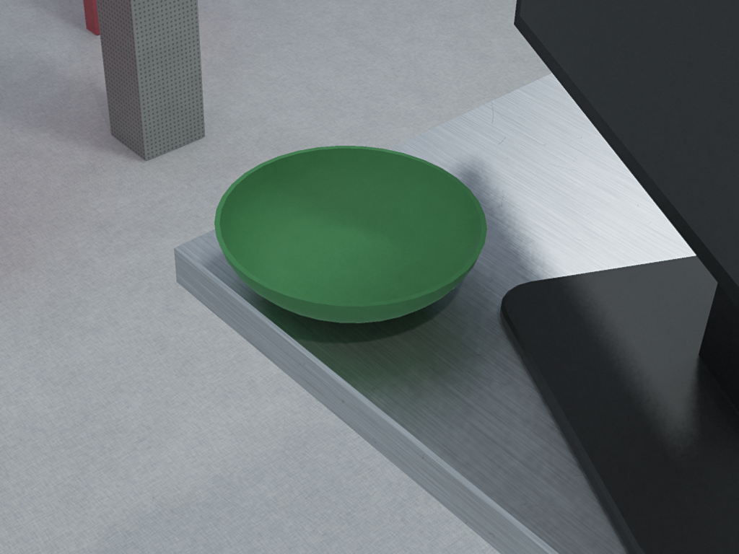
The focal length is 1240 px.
How far does the camera sit from the bowl located at (350, 232), in cm? Leave out the unit.
75.7

camera-to-spot at pixel (134, 121) minus camera-to-spot at pixel (591, 73), in cm? Leave out the unit.
141.9

Which is the more faraway one, the spot at pixel (636, 168) or the spot at pixel (709, 32)?
spot at pixel (636, 168)

Are the camera and the spot at pixel (689, 135) more than 100 cm apart? Reply YES or NO.
NO

Give me the range from the camera to the spot at pixel (579, 400). Report lengths in cm. Leave out the unit.
64.1

The bowl located at (350, 232) and the spot at pixel (709, 32): distance, in cm? Leave out the unit.
25.5

In this picture, how far from the camera is the spot at pixel (715, 84), in cm? Leave out the unit.
59.5

